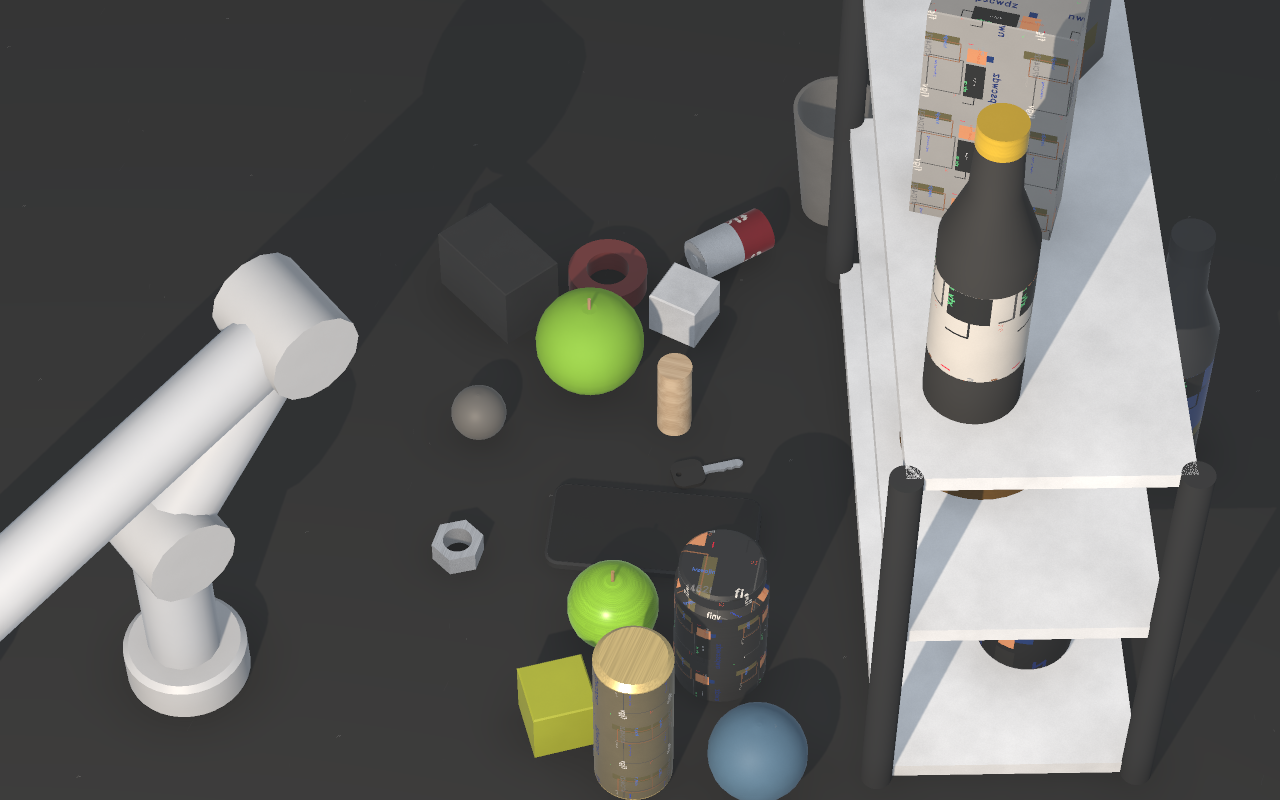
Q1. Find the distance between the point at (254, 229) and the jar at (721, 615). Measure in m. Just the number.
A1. 0.57

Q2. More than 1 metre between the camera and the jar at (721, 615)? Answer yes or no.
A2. yes

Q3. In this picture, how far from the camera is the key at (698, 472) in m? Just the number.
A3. 2.39

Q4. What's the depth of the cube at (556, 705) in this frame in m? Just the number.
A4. 2.21

